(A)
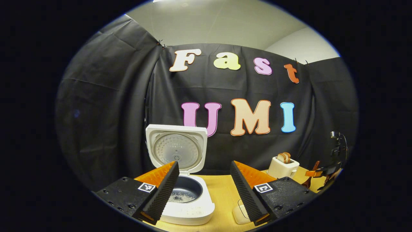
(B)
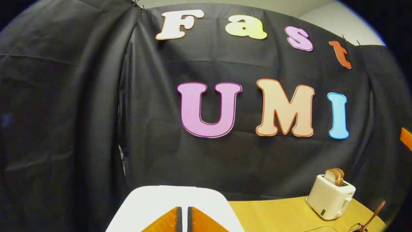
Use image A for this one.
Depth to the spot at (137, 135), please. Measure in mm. Maybe 614 millimetres.
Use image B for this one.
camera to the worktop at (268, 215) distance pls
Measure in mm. Its depth is about 455 millimetres.
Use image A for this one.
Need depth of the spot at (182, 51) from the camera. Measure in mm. Looks like 860 millimetres.
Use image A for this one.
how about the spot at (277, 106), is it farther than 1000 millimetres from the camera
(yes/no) No
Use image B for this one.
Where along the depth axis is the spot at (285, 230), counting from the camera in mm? Close to 345 millimetres.
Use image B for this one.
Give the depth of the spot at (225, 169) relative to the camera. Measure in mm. It's about 723 millimetres away.
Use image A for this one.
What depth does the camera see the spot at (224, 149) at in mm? I'd say 749 millimetres.
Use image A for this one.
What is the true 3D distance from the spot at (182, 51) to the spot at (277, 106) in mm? That's roughly 1117 millimetres.
